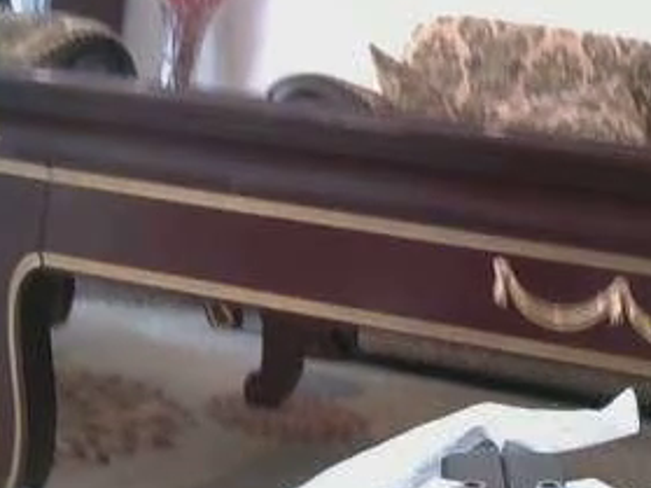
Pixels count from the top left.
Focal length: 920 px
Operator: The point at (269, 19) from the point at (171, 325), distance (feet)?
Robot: About 4.3 ft
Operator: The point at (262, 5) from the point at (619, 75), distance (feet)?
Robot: About 4.3 ft
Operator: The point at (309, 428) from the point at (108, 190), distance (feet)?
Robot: About 2.4 ft
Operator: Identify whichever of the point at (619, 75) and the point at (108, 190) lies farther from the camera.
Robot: The point at (619, 75)
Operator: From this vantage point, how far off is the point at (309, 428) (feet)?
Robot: About 5.2 ft
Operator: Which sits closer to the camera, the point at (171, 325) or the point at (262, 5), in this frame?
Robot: The point at (171, 325)
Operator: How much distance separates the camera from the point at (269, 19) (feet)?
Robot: About 10.5 ft
